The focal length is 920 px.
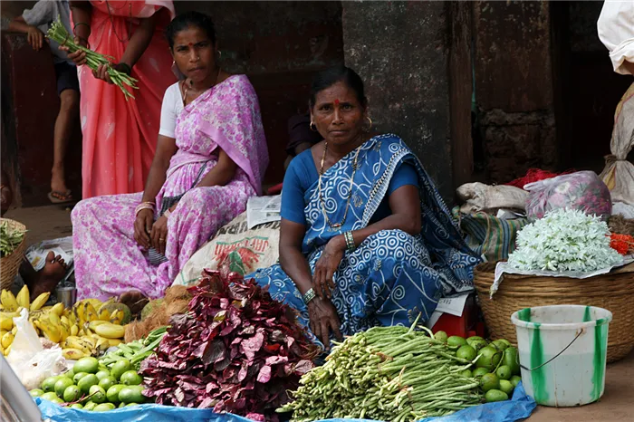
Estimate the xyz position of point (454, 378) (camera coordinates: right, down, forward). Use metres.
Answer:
(0.55, 0.67, 3.66)

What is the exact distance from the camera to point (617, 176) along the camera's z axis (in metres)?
5.70

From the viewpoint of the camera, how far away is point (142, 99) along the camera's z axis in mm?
6336

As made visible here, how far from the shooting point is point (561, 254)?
3980mm

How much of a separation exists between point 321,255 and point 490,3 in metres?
3.51

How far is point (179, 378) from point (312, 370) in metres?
0.59

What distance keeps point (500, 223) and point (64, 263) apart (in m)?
2.74

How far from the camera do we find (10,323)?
15.8 feet

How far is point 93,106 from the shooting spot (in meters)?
6.20

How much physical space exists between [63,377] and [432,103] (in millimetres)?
2437

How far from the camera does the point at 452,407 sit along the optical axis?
357cm

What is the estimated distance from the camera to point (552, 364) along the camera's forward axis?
354 centimetres

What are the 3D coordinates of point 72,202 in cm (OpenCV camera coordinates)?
(-220, -8, 828)

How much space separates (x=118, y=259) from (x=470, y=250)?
2114mm

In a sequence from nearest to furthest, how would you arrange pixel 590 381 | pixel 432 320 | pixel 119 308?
1. pixel 590 381
2. pixel 432 320
3. pixel 119 308

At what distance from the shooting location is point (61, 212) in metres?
8.07

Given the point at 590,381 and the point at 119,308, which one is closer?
the point at 590,381

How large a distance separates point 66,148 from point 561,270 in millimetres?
5135

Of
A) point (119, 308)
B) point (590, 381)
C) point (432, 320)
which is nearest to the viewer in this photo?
point (590, 381)

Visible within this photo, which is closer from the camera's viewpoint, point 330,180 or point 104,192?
point 330,180

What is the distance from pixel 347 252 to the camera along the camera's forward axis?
4176mm

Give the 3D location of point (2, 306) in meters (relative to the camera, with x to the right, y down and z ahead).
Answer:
(-1.75, 0.53, 5.10)
